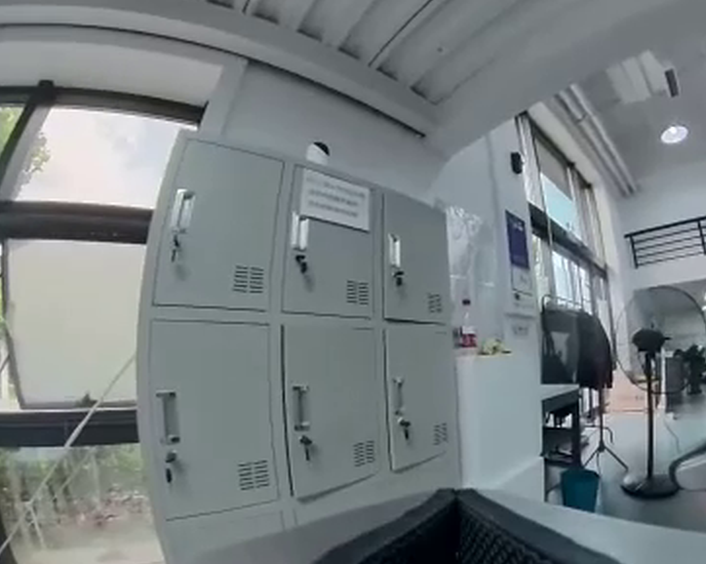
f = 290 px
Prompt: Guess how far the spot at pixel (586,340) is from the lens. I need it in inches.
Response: Close to 72.1 inches.

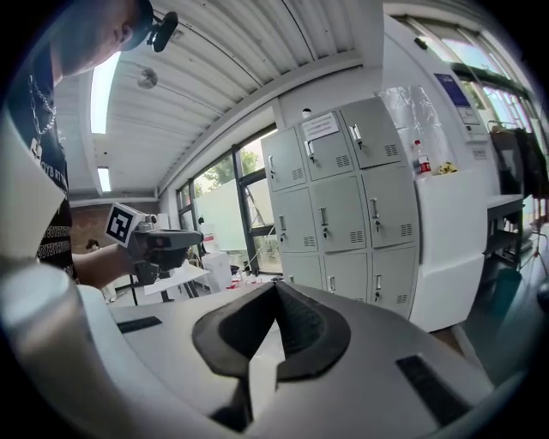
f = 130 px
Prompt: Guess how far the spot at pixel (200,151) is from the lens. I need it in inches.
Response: Close to 85.5 inches.

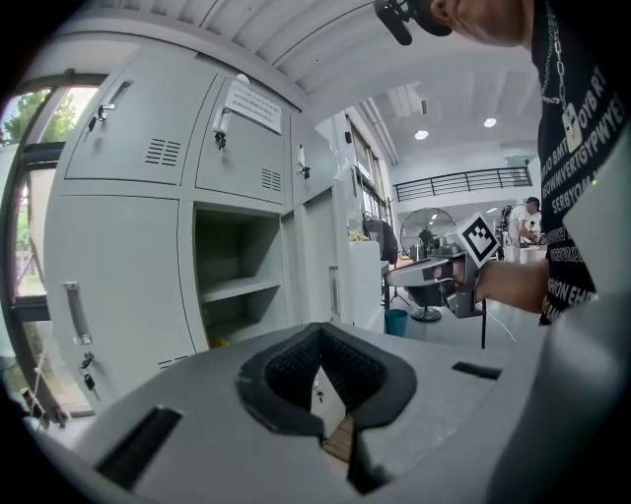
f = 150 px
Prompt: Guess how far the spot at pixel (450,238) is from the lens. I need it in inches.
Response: Close to 8.3 inches.

